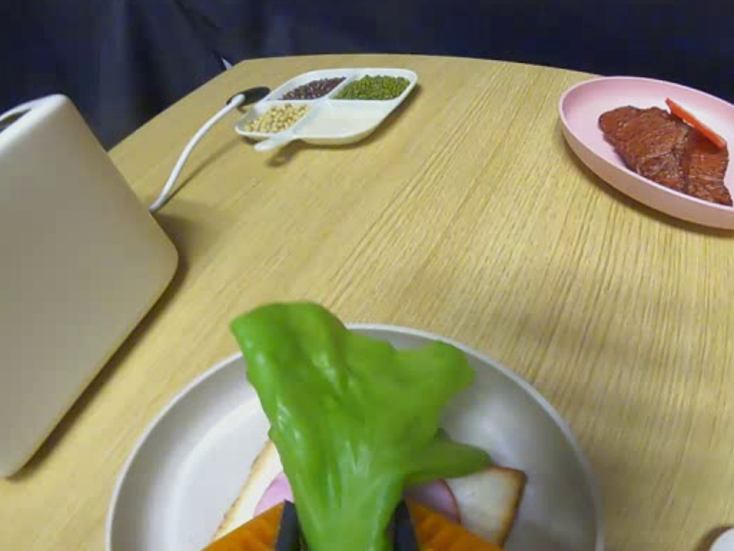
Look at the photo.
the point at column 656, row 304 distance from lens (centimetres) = 22.1
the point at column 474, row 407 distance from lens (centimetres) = 18.9
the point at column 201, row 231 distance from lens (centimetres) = 35.4
